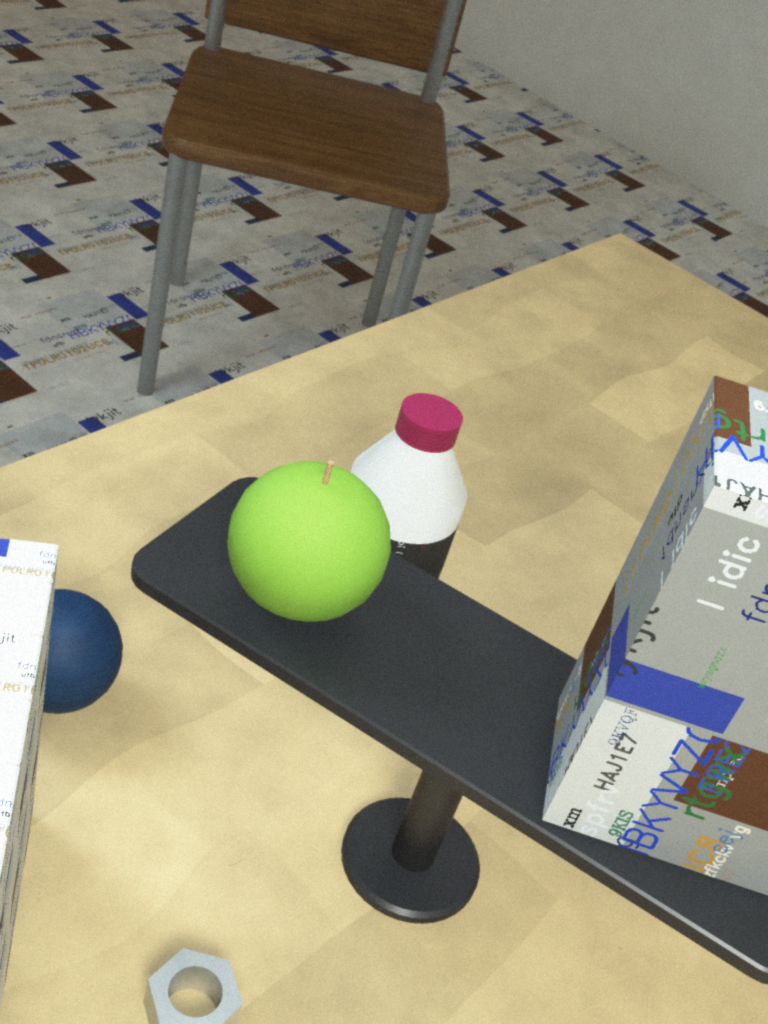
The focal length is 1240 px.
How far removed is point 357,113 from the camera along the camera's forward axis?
6.690 ft

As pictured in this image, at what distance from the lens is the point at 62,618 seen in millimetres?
545

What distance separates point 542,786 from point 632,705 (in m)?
0.070

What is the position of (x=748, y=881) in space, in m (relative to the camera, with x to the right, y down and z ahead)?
(0.129, 0.131, 0.438)

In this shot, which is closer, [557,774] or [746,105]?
[557,774]

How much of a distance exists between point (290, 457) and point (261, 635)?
0.300 metres

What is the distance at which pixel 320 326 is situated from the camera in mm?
2393

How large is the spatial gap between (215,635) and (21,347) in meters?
1.748

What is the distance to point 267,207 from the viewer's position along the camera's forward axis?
272.8 centimetres

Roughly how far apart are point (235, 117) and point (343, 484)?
157.4 cm

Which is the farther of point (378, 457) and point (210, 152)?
point (210, 152)

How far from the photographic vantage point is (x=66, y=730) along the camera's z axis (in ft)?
1.867

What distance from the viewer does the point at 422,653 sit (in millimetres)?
493

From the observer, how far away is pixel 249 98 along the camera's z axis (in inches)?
77.96

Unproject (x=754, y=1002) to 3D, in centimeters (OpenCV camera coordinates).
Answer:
(16.3, 21.5, 54.4)

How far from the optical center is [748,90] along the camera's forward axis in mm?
3257

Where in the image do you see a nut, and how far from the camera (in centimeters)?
(194, 977), 48.2 centimeters

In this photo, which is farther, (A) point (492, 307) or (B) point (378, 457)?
(A) point (492, 307)
